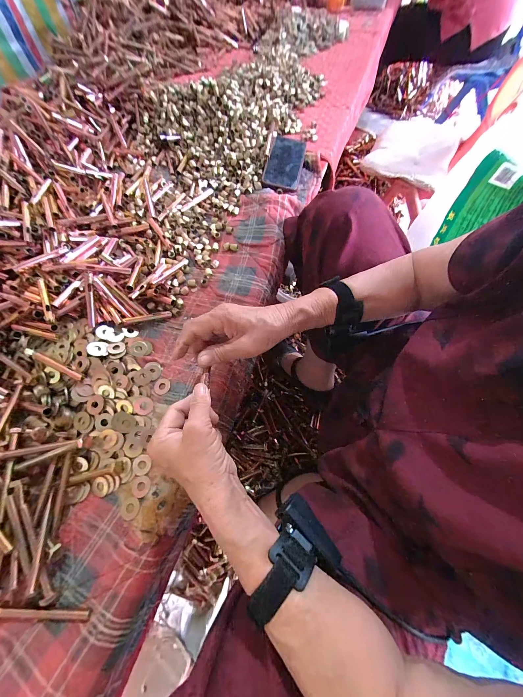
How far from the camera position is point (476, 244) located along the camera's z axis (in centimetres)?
24.3

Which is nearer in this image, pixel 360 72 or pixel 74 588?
pixel 74 588

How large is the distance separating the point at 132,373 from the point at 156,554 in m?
0.23

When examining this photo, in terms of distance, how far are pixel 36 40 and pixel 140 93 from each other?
1.539 feet

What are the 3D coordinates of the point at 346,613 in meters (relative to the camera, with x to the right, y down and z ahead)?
(0.067, 0.208, 0.201)

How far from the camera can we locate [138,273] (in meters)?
0.43

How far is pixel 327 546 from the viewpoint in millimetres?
253

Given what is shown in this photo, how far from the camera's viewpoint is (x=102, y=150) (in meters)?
0.57

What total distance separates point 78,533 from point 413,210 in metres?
1.35

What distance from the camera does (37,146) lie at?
0.50m

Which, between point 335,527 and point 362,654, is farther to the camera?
point 335,527

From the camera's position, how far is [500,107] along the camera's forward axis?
739mm

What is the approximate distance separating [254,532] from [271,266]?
1.240ft

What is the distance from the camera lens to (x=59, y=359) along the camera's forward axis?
37.2cm

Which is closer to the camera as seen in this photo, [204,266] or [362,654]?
[362,654]

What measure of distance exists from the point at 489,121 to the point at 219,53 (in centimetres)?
84.4

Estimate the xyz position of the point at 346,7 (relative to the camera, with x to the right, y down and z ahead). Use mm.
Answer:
(289, -1157, 867)

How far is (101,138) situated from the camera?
60.4 cm

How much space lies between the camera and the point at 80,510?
318 millimetres

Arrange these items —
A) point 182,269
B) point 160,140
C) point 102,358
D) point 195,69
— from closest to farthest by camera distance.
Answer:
point 102,358
point 182,269
point 160,140
point 195,69

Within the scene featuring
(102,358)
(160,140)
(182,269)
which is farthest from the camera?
(160,140)

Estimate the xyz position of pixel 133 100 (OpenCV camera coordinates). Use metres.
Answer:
(-0.301, -0.583, 0.601)

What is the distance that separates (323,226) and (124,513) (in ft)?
1.56
